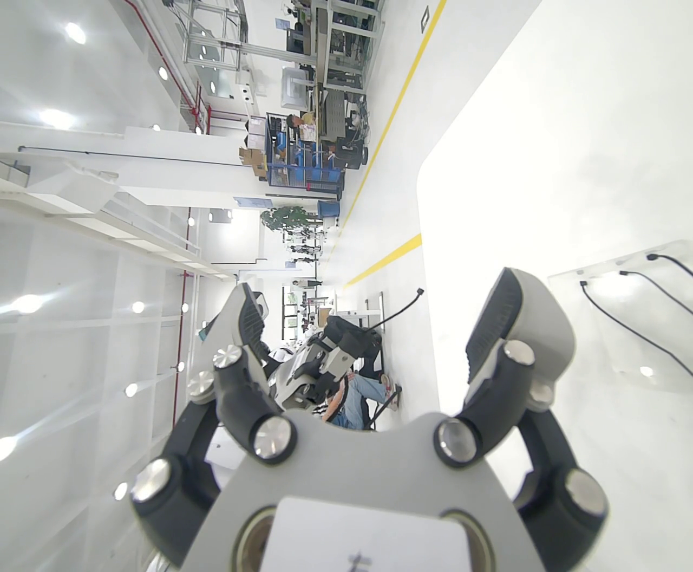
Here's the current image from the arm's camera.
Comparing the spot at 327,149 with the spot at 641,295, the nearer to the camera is the spot at 641,295.
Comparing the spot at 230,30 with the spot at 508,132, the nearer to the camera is the spot at 508,132.
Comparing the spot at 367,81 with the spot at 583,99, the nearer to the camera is the spot at 583,99.
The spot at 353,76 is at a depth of 12 ft.
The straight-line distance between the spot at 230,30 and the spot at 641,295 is 17 ft.
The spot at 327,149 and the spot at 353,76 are 4 ft apart.
